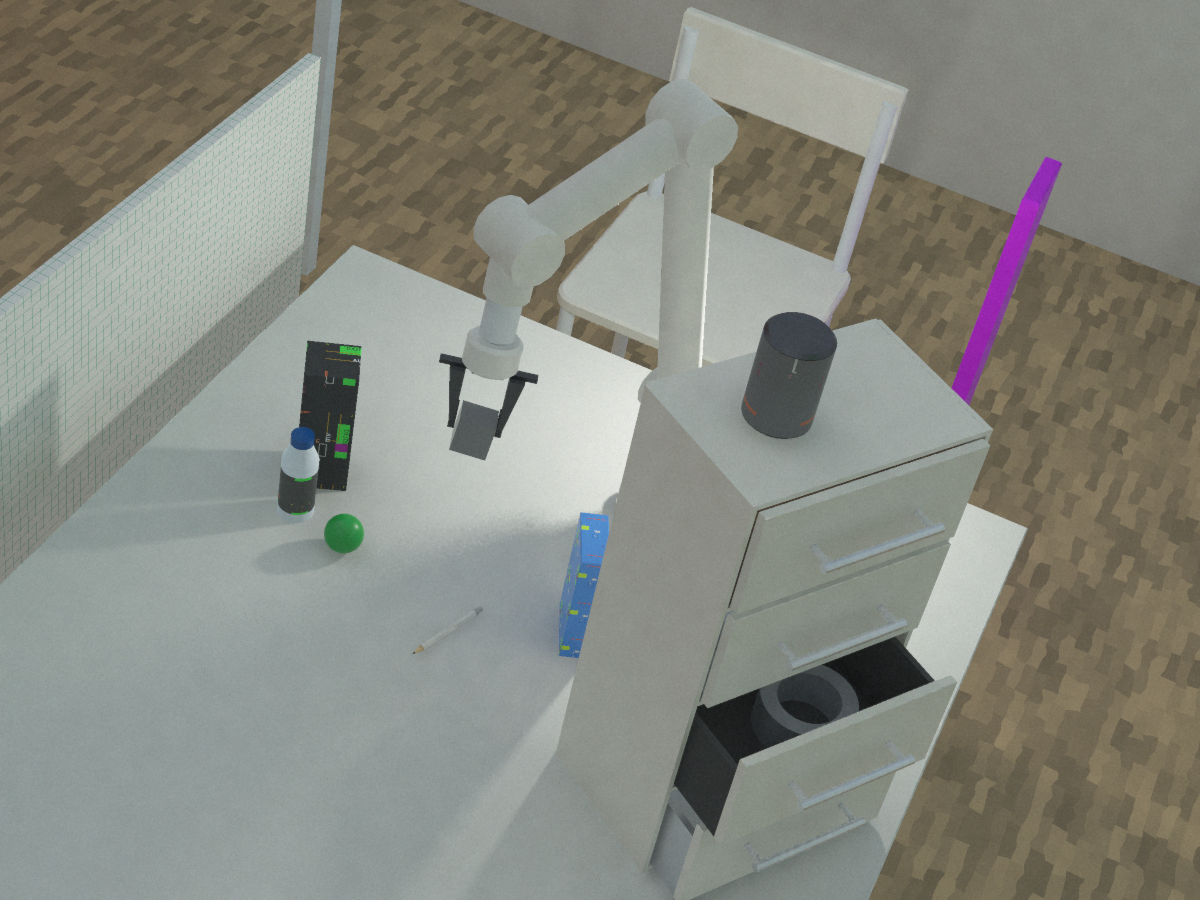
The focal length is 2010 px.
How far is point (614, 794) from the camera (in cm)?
231.5
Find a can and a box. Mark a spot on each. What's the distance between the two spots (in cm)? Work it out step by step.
Can: at (788, 375), depth ≈ 195.3 cm
Box: at (581, 581), depth ≈ 244.7 cm
Offset in the image plane ≈ 31.1 cm
Depth offset = 244.7 - 195.3 = 49.4 cm
Distance = √(offset in the image plane² + depth offset²) = √(31.1² + 49.4²) = 58.4 cm
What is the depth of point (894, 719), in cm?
219.3
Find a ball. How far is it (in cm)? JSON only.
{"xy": [344, 533], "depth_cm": 257.0}
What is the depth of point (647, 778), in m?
2.239
